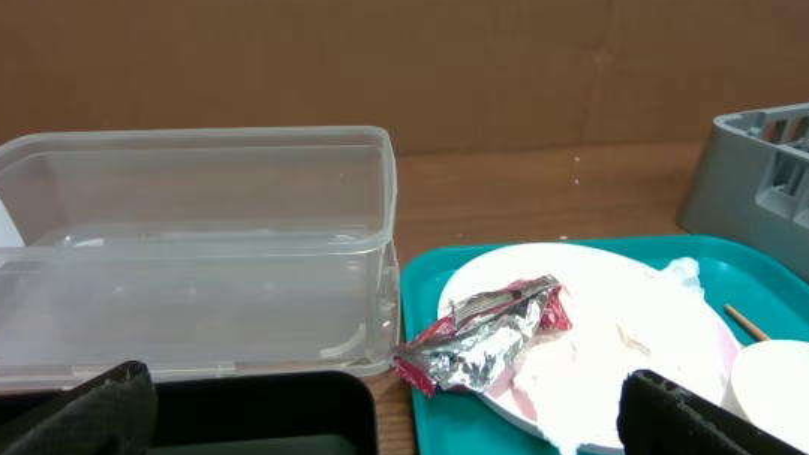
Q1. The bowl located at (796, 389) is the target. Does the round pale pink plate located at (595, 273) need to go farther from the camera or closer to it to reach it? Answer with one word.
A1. closer

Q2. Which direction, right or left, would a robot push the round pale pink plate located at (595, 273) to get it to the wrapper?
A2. left

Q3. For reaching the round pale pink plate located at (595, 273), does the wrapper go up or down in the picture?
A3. up

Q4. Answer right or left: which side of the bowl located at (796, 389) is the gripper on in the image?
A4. left

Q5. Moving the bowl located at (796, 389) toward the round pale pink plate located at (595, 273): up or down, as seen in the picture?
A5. up

